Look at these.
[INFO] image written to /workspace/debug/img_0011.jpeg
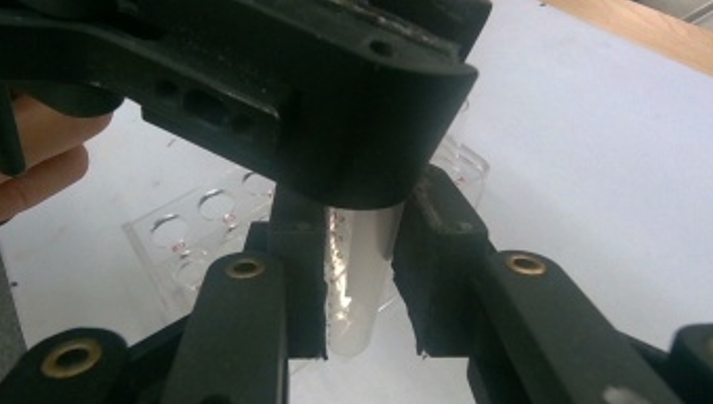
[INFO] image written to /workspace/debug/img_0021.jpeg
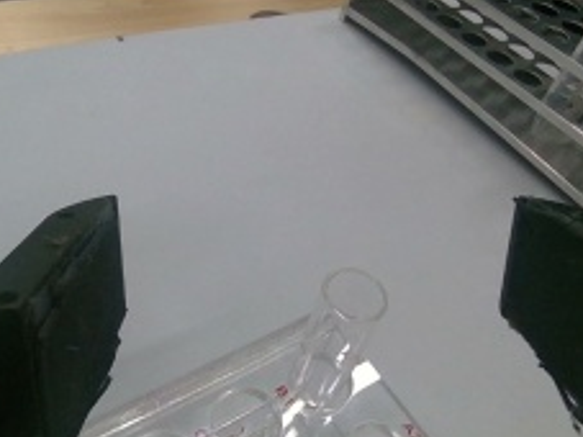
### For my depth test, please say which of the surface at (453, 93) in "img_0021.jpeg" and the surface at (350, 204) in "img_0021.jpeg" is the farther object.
surface at (453, 93) in "img_0021.jpeg"

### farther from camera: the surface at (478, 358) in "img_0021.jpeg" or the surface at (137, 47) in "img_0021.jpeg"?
surface at (137, 47) in "img_0021.jpeg"

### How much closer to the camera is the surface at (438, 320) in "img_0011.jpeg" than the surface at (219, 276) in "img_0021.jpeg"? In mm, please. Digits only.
158

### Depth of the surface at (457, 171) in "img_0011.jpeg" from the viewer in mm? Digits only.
221

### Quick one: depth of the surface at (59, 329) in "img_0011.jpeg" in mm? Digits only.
243

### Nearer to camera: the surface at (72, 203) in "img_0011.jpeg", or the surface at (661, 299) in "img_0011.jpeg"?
surface at (661, 299) in "img_0011.jpeg"

